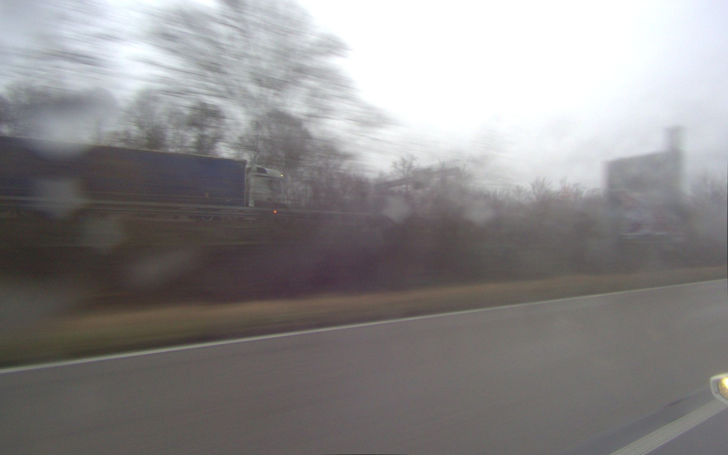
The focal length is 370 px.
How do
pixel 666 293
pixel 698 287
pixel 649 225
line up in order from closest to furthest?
pixel 666 293, pixel 698 287, pixel 649 225

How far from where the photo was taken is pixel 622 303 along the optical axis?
8.04 m

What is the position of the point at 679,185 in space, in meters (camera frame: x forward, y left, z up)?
(15.73, -13.17, 1.82)

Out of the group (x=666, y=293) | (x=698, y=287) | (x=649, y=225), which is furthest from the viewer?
(x=649, y=225)

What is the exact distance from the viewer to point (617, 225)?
17879 mm

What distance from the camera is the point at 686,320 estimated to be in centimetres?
641

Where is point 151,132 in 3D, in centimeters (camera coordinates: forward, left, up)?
(1034, 596, 261)

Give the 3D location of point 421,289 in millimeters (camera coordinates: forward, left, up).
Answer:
(10144, -1473, -1536)

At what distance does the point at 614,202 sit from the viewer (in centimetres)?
1711

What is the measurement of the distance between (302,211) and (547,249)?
36.2 feet

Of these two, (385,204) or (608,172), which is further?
(608,172)

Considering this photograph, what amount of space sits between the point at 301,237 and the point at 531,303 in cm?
654

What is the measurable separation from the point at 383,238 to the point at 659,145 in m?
13.3

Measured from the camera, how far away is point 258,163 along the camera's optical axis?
14.7 metres

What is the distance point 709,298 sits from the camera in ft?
28.5

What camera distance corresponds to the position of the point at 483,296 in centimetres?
792

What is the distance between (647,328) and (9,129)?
49.8ft

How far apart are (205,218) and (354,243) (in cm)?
438

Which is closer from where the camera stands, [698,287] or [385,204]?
[698,287]

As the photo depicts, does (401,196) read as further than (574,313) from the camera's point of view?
Yes

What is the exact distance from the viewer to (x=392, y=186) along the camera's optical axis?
16.1 metres

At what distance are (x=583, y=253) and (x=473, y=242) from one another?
10.1 metres

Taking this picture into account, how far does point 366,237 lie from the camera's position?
40.1 ft
